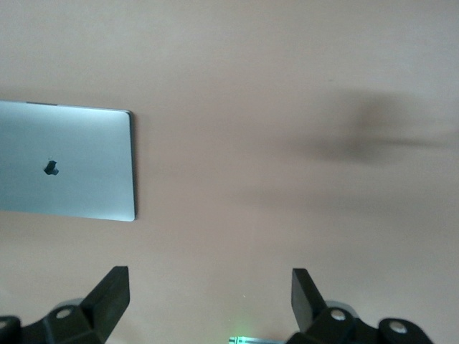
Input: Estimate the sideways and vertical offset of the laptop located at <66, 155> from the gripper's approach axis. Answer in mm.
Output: left: 282; up: 52
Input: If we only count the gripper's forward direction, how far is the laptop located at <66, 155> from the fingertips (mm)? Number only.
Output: 341
